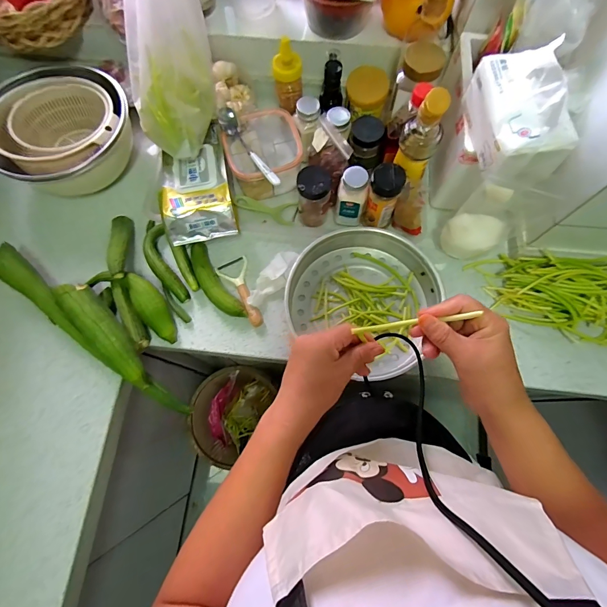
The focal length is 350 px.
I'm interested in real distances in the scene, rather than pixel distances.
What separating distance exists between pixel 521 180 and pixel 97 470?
0.795 meters

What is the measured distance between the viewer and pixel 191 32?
1.761ft

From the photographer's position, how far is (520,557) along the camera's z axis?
216mm

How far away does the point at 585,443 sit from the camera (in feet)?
2.330

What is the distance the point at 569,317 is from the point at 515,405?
1.287 feet

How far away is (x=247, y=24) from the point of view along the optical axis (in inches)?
27.30

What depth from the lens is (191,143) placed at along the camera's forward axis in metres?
0.563

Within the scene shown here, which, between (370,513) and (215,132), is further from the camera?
(215,132)

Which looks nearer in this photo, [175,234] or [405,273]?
[175,234]

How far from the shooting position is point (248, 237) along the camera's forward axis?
66.7cm

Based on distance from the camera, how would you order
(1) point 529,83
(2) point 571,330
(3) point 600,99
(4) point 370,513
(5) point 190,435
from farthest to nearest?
(5) point 190,435, (2) point 571,330, (3) point 600,99, (1) point 529,83, (4) point 370,513

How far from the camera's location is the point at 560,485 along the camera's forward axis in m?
0.303

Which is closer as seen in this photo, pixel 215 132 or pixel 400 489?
pixel 400 489

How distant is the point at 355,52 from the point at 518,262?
1.645ft

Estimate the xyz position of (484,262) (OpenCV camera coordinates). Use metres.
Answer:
(0.343, -0.077, 0.655)

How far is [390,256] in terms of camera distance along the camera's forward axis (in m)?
0.651

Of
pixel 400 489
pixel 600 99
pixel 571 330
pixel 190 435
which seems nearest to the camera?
pixel 400 489

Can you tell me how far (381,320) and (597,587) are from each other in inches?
16.59

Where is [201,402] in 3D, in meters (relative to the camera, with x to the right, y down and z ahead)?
(-0.316, 0.307, 1.072)

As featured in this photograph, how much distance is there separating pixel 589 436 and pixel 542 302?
1.137 feet

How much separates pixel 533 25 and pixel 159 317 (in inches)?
28.65

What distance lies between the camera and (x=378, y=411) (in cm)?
47.3

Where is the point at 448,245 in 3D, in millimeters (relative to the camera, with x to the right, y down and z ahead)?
(264, -106, 629)
